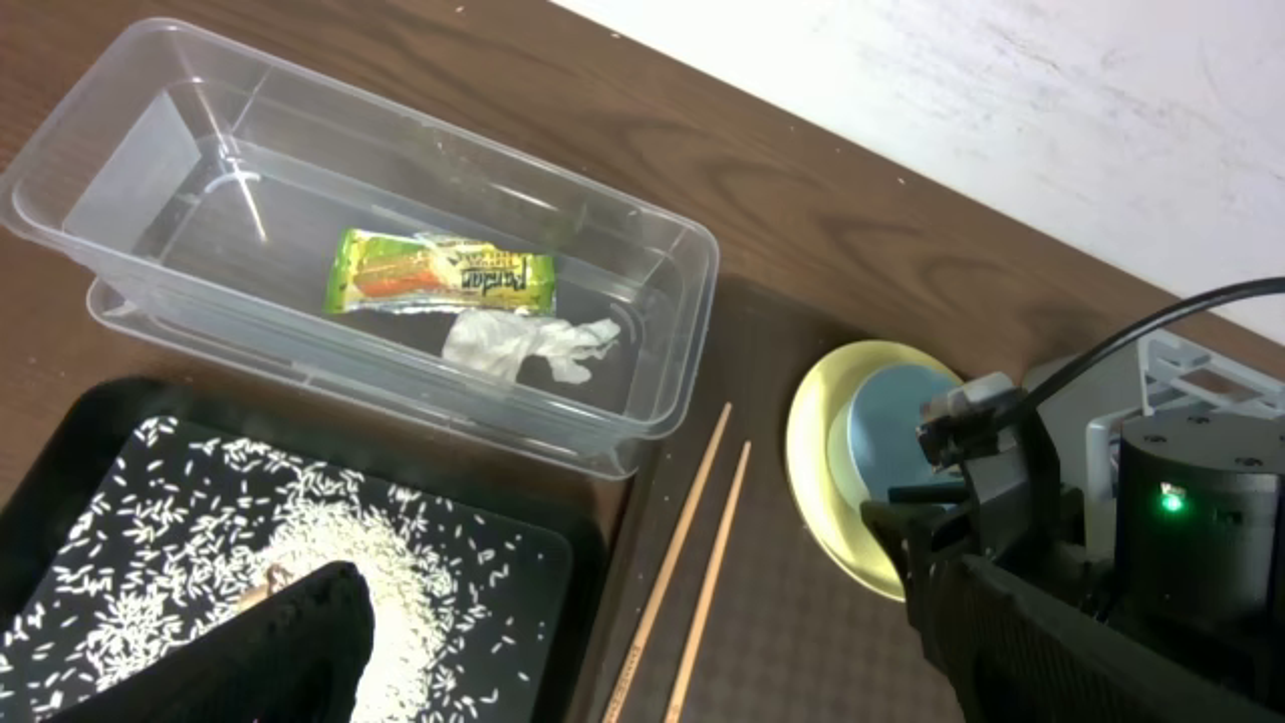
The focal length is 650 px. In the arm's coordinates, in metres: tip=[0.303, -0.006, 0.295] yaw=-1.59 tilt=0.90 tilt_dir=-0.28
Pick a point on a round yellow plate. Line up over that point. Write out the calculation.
Round yellow plate: at (832, 382)
Going straight down, the gripper lands at: (473, 623)
Error right in the picture ≈ 0.231 m
Error up in the picture ≈ 0.166 m
Picture right, in the arm's axes = (cos(yaw), sin(yaw)) = (cos(-1.59), sin(-1.59)) = (-0.019, -1.000)
Picture up, in the arm's axes = (-sin(yaw), cos(yaw)) = (1.000, -0.019)
Move = error right · picture right + error up · picture up = 0.231 · (-0.019, -1.000) + 0.166 · (1.000, -0.019) = (0.162, -0.234) m
New position = tip + move = (0.303, -0.006) + (0.162, -0.234) = (0.465, -0.240) m
Distance to move = √(0.162² + (-0.234)²) = 0.285 m
Lined up before the move (within 0.02 m)? 0.285 ≥ 0.02, so no
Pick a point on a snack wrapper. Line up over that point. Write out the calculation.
Snack wrapper: at (430, 272)
Going straight down, the gripper lands at: (473, 623)
Error right in the picture ≈ -0.051 m
Error up in the picture ≈ 0.204 m
Picture right, in the arm's axes = (cos(yaw), sin(yaw)) = (cos(-1.59), sin(-1.59)) = (-0.019, -1.000)
Picture up, in the arm's axes = (-sin(yaw), cos(yaw)) = (1.000, -0.019)
Move = error right · picture right + error up · picture up = -0.051 · (-0.019, -1.000) + 0.204 · (1.000, -0.019) = (0.205, 0.047) m
New position = tip + move = (0.303, -0.006) + (0.205, 0.047) = (0.508, 0.041) m
Distance to move = √(0.205² + 0.047²) = 0.210 m
Lined up before the move (within 0.02 m)? 0.210 ≥ 0.02, so no
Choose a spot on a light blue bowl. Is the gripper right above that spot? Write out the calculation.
Light blue bowl: at (872, 450)
Going straight down, the gripper lands at: (473, 623)
Error right in the picture ≈ 0.233 m
Error up in the picture ≈ 0.107 m
Picture right, in the arm's axes = (cos(yaw), sin(yaw)) = (cos(-1.59), sin(-1.59)) = (-0.019, -1.000)
Picture up, in the arm's axes = (-sin(yaw), cos(yaw)) = (1.000, -0.019)
Move = error right · picture right + error up · picture up = 0.233 · (-0.019, -1.000) + 0.107 · (1.000, -0.019) = (0.103, -0.235) m
New position = tip + move = (0.303, -0.006) + (0.103, -0.235) = (0.406, -0.241) m
Distance to move = √(0.103² + (-0.235)²) = 0.257 m
Lined up (within 0.02 m)? 0.257 ≥ 0.02, so no
